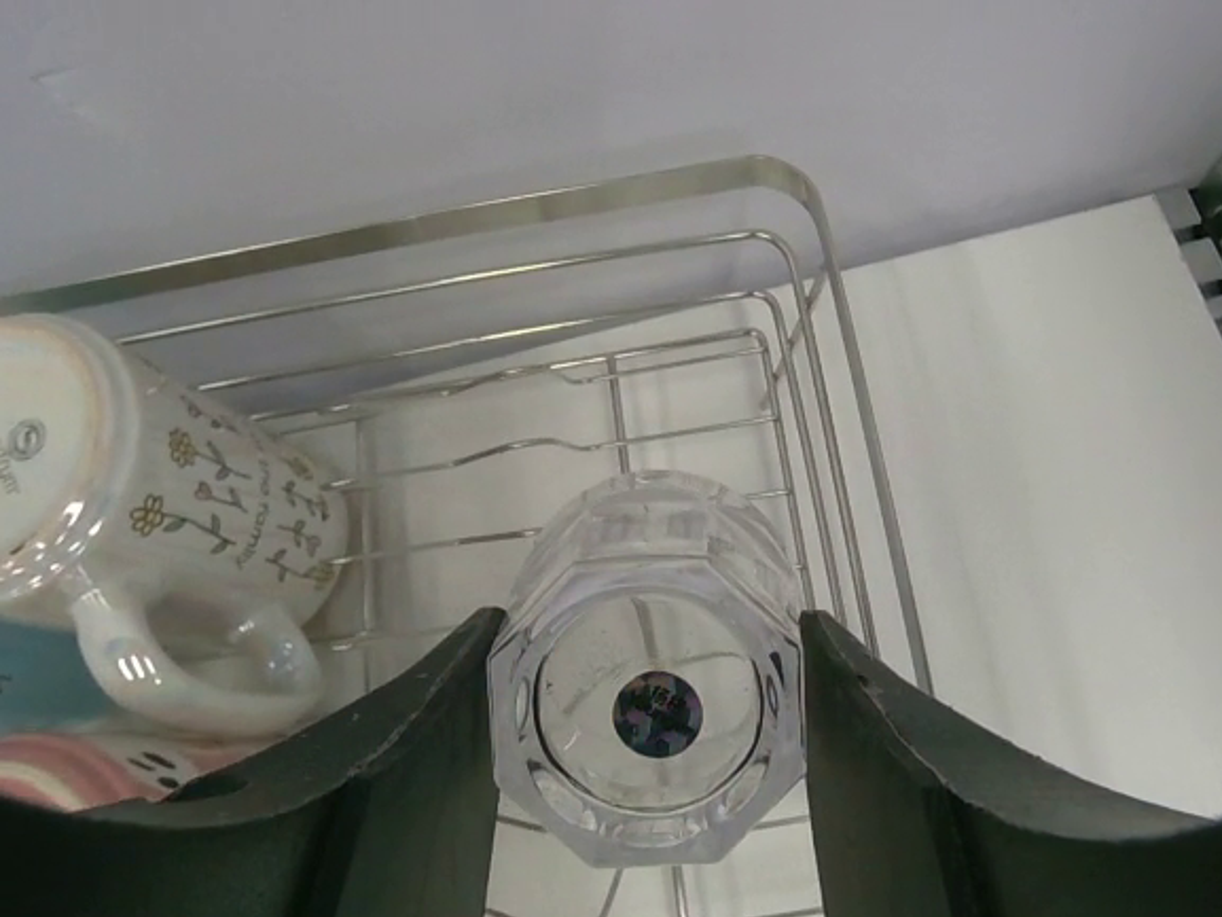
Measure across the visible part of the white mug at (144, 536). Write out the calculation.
Real size ~ 8.3 cm
Edge pixels: (81, 645), (220, 407)
Size in pixels = sqrt((220 - 81)**2 + (645 - 407)**2) = 276 px
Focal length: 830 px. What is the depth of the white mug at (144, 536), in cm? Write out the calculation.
Depth = focal length * real size / size in pixels = 830 * 8.3 / 276 = 25.0 cm
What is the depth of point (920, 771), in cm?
8.0
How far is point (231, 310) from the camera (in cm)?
30.6
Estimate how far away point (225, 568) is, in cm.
26.2
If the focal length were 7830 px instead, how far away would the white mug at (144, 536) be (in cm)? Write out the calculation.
Depth = focal length * real size / size in pixels = 7830 * 8.3 / 276 = 235.5 cm
